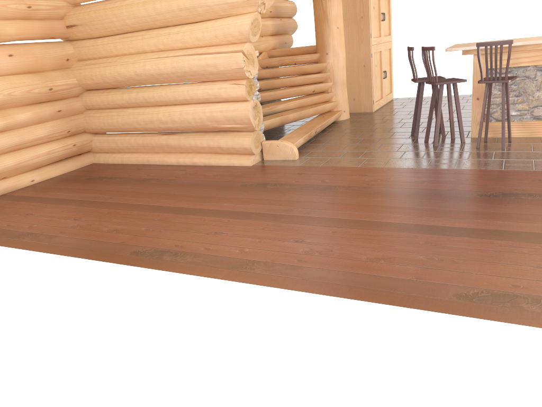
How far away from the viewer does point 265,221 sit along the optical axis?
14.7ft

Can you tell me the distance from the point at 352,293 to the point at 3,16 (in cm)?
623

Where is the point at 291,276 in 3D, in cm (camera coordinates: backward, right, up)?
(-337, 15, -53)

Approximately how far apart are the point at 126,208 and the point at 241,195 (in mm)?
1316

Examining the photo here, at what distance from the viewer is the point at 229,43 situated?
20.6 ft

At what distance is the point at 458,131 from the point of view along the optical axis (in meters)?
7.20

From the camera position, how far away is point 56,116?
7258 mm

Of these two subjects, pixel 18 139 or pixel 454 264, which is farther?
pixel 18 139

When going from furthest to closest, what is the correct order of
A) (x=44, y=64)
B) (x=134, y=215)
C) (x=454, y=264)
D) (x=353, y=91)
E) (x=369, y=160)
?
(x=353, y=91) → (x=44, y=64) → (x=369, y=160) → (x=134, y=215) → (x=454, y=264)

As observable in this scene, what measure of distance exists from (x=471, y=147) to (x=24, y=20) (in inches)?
256

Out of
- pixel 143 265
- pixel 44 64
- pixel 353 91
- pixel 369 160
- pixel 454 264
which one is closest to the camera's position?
pixel 454 264

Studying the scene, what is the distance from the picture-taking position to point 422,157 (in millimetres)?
6038

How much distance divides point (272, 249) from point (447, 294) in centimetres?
143

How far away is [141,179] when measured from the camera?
6494 mm

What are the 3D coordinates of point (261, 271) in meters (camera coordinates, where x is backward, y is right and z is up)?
(-3.49, -0.07, -0.51)

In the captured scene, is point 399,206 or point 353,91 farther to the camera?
point 353,91

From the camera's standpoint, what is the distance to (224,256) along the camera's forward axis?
150 inches

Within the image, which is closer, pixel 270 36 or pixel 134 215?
pixel 134 215

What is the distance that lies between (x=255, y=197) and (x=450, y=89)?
3.33m

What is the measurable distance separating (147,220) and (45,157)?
3.21 metres

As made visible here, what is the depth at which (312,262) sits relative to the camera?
3.55 meters

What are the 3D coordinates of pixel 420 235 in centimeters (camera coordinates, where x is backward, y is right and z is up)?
(-379, 121, -26)

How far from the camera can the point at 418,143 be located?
22.1 ft
